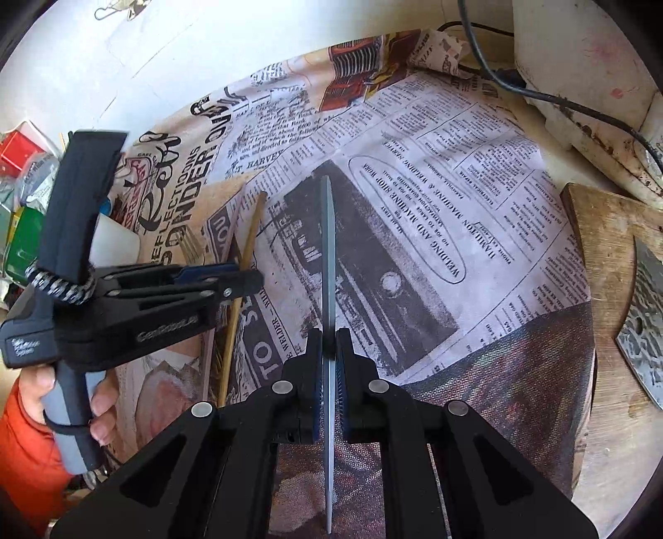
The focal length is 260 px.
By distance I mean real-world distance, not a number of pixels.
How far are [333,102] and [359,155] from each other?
105 mm

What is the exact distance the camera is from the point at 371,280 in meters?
0.166

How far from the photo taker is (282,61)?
0.773ft

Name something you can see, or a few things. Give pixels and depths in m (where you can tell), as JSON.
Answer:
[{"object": "stained white appliance", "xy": [580, 75]}, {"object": "worn wooden chopping board", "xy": [601, 257]}, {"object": "black cable", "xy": [518, 83]}, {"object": "newspaper-print tablecloth", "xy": [435, 174], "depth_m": 0.171}, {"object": "cleaver", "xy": [647, 324]}]

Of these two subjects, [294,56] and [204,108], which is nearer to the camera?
[294,56]

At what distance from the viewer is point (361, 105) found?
0.227 meters

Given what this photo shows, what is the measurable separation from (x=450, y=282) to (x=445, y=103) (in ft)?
0.605

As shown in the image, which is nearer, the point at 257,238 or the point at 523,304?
the point at 523,304

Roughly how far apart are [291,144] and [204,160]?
0.497 feet

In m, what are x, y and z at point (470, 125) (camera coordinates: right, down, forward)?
(0.131, -0.132, 0.173)

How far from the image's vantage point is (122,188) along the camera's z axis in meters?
0.417

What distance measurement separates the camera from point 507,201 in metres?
0.143

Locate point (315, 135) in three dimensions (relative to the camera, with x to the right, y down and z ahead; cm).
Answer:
(-0.9, -14.2, 23.5)

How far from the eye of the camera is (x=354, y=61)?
9.28 inches

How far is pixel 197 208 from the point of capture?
27.0 cm

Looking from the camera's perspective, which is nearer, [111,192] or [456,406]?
[456,406]

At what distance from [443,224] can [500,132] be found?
0.118 m

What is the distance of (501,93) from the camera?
17.0 centimetres
